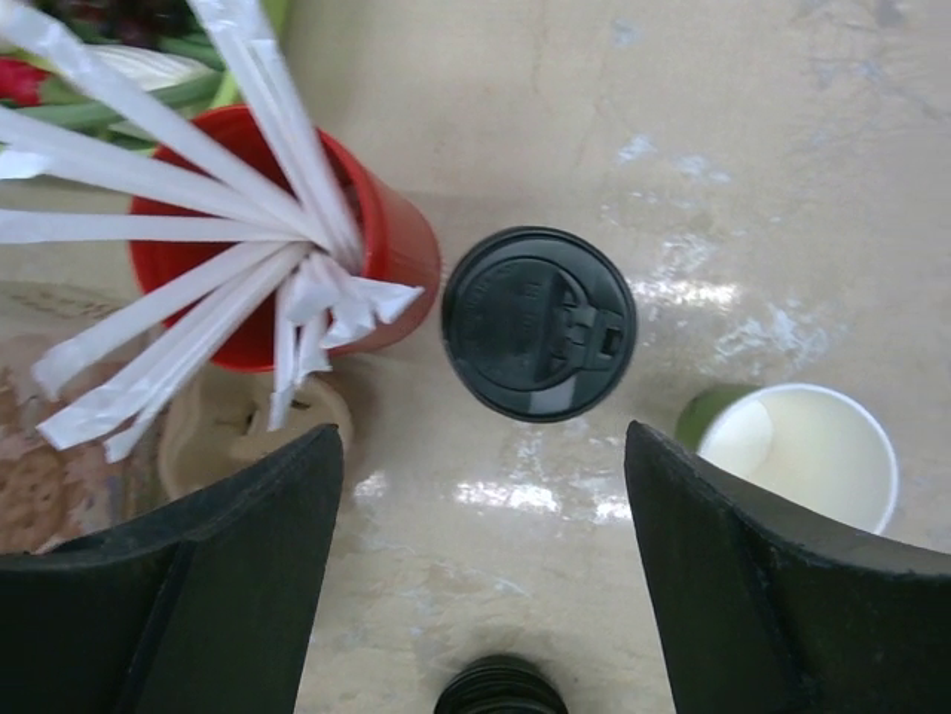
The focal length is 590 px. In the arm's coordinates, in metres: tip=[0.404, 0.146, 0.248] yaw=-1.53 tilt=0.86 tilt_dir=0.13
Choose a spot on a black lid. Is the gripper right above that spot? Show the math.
Black lid: at (540, 313)
Going straight down, the gripper lands at: (510, 400)
Gap right in the image ~ 0.013 m
Gap up in the image ~ 0.040 m
Image right, in the arm's axes = (cos(yaw), sin(yaw)) = (cos(-1.53), sin(-1.53)) = (0.041, -0.999)
Image up, in the arm's axes = (-sin(yaw), cos(yaw)) = (0.999, 0.041)
Move = gap right * image right + gap up * image up = 0.013 * (0.041, -0.999) + 0.040 * (0.999, 0.041) = (0.040, -0.011) m
New position = tip + move = (0.404, 0.146) + (0.040, -0.011) = (0.444, 0.135) m
Distance to move = sqrt(0.040**2 + (-0.011)**2) = 0.041 m
Lined up (within 0.02 m)? 0.041 >= 0.02, so no
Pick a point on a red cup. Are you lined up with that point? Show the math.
Red cup: at (401, 249)
Going straight down, the gripper lands at: (510, 400)
Gap right in the image ~ -0.052 m
Gap up in the image ~ 0.070 m
Image right, in the arm's axes = (cos(yaw), sin(yaw)) = (cos(-1.53), sin(-1.53)) = (0.041, -0.999)
Image up, in the arm's axes = (-sin(yaw), cos(yaw)) = (0.999, 0.041)
Move = gap right * image right + gap up * image up = -0.052 * (0.041, -0.999) + 0.070 * (0.999, 0.041) = (0.068, 0.055) m
New position = tip + move = (0.404, 0.146) + (0.068, 0.055) = (0.472, 0.201) m
Distance to move = sqrt(0.068**2 + 0.055**2) = 0.087 m
Lined up (within 0.02 m)? 0.087 >= 0.02, so no
